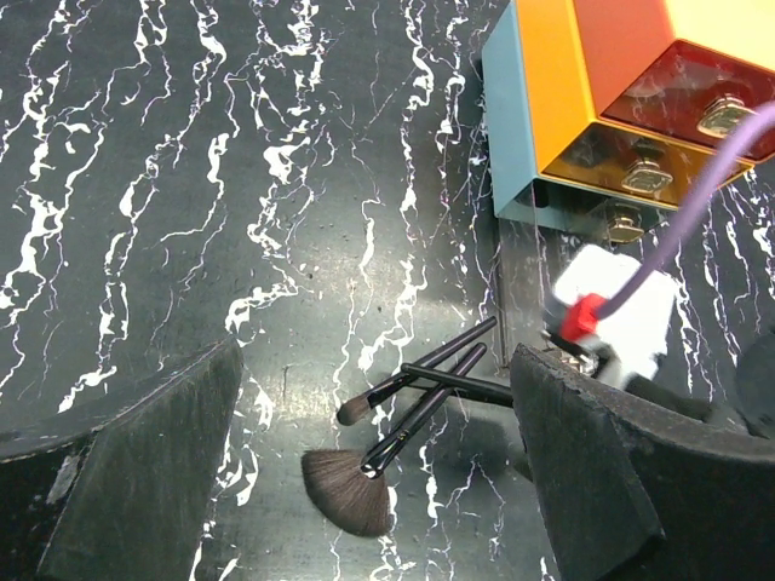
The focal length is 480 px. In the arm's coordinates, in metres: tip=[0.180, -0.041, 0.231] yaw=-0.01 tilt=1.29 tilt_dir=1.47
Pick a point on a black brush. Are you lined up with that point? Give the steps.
Black brush: pixel (345, 484)
Going straight down, the gripper lands at: (284, 433)
Error right in the image ≈ 0.044 m
Error up in the image ≈ -0.034 m
Image right, in the arm's axes = (cos(yaw), sin(yaw)) = (cos(-0.01), sin(-0.01)) = (1.000, -0.010)
Image up, in the arm's axes = (-sin(yaw), cos(yaw)) = (0.010, 1.000)
Move = error right × image right + error up × image up = 0.044 × (1.000, -0.010) + (-0.034) × (0.010, 1.000) = (0.044, -0.034) m
Target = tip + move = (0.180, -0.041) + (0.044, -0.034) = (0.224, -0.075) m
Length of the move = √(0.044² + (-0.034)²) = 0.056 m
Lined up (within 0.02 m)? 0.056 ≥ 0.02, so no
